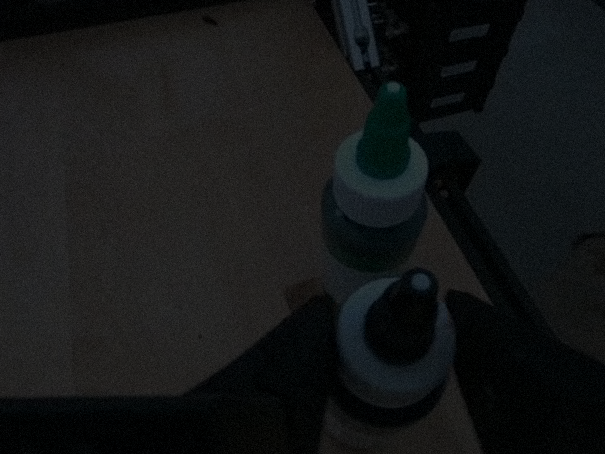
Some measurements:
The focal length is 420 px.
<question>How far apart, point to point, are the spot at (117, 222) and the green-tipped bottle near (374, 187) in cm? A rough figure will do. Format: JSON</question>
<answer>{"estimate_cm": 17}</answer>
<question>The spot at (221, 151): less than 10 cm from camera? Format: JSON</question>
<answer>{"estimate": false}</answer>
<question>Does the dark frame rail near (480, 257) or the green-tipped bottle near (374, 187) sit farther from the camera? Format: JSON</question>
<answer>{"estimate": "dark frame rail"}</answer>
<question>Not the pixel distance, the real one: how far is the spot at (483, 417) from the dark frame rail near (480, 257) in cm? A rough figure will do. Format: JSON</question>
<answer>{"estimate_cm": 14}</answer>
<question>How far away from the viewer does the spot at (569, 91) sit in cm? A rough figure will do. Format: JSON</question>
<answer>{"estimate_cm": 131}</answer>
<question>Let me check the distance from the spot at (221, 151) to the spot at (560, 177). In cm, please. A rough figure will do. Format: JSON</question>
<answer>{"estimate_cm": 115}</answer>
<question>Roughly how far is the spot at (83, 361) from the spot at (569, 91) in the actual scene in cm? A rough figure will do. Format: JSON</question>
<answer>{"estimate_cm": 159}</answer>
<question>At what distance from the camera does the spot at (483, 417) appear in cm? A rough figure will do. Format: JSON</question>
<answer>{"estimate_cm": 8}</answer>
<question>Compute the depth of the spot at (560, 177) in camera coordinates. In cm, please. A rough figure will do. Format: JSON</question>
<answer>{"estimate_cm": 110}</answer>
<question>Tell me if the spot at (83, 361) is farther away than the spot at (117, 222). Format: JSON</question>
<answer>{"estimate": false}</answer>
